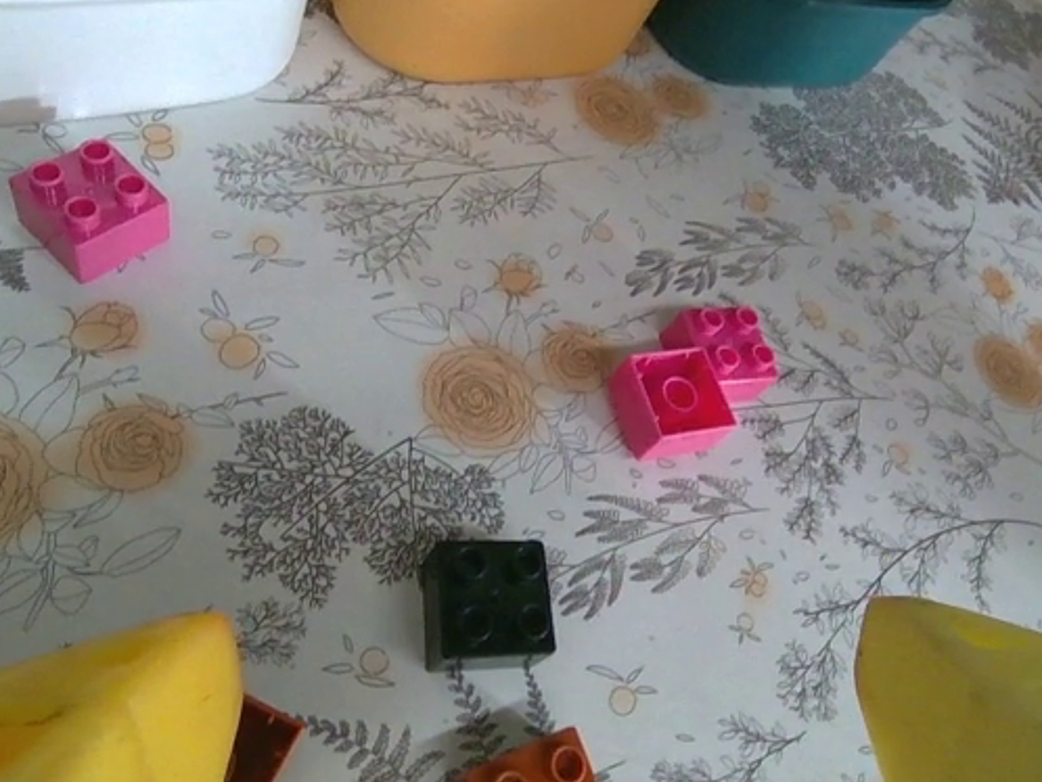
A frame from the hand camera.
Which way should a wrist camera swing, right or left, to re-center its view from the loose black brick at x=488, y=599 to the single pink brick at x=91, y=205? Answer: left
Would it be a mistake to describe the loose black brick at x=488, y=599 as being to the left of the single pink brick at x=91, y=205 in this photo? Answer: yes
A caption banner slides in from one edge of the photo. From which edge, top or bottom, must it come to cover the loose black brick at x=488, y=599 before the single pink brick at x=91, y=205? Answer: bottom
